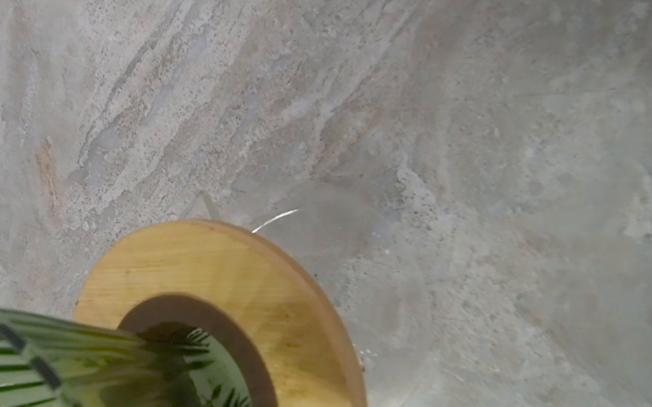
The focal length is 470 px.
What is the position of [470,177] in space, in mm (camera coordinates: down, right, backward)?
(-9, 56, -226)

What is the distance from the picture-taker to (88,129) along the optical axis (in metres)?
0.29

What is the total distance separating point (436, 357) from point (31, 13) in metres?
0.33

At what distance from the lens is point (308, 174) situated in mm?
246

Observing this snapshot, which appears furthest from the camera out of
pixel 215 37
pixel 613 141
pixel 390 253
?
pixel 215 37

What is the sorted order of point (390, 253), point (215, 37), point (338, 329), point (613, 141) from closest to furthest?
1. point (338, 329)
2. point (613, 141)
3. point (390, 253)
4. point (215, 37)

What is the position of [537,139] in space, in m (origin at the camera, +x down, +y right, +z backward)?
(-0.022, 0.077, -0.219)

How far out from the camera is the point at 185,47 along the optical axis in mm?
264

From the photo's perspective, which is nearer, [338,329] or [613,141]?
[338,329]

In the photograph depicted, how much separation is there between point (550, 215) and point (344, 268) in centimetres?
8.4

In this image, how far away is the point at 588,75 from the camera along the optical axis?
0.21 metres

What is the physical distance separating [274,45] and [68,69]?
15.1cm

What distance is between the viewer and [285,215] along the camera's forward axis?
0.821 ft

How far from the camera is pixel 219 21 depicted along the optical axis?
257mm

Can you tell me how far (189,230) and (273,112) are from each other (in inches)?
5.27

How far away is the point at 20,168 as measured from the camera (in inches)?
12.17

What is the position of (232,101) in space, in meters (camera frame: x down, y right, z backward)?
(-0.052, -0.052, -0.256)

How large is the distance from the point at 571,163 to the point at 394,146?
0.06 metres

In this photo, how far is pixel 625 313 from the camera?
0.21 metres

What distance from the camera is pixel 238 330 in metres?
0.12

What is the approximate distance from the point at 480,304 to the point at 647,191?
67mm

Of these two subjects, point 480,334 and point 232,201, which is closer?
point 480,334

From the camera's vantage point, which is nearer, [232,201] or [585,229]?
[585,229]
